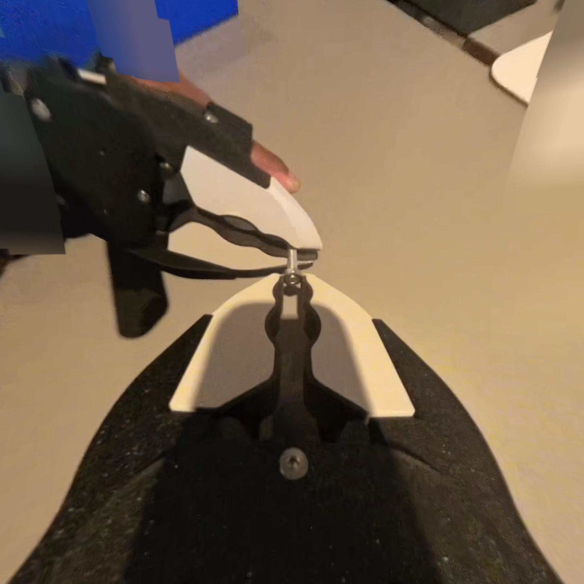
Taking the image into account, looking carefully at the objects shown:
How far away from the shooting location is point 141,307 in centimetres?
18.8

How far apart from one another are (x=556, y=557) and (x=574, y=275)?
15.3 cm

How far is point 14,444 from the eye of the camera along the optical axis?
16.3cm

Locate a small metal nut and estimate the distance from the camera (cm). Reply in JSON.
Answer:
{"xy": [293, 279], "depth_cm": 14.3}

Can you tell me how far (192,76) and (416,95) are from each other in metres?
0.247

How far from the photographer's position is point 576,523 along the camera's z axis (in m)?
0.117

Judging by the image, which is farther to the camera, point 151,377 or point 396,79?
point 396,79

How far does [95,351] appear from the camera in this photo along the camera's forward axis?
0.180m

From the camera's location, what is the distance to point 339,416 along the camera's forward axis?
0.068m

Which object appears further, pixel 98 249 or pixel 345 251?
pixel 98 249

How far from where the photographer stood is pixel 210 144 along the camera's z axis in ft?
0.361

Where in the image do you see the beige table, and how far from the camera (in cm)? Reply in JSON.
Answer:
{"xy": [410, 189], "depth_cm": 19.7}

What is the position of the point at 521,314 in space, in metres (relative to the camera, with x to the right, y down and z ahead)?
(0.144, 0.014, 0.154)

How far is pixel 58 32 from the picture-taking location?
9.76 inches

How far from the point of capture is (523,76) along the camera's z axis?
220 millimetres

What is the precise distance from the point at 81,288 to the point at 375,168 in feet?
0.866

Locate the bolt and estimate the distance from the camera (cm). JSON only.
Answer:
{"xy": [290, 260], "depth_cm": 15.1}

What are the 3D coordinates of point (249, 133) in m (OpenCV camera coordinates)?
(-0.022, -0.081, 0.126)

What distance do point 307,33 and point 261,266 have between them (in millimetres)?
316

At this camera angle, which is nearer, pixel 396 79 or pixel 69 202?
pixel 69 202
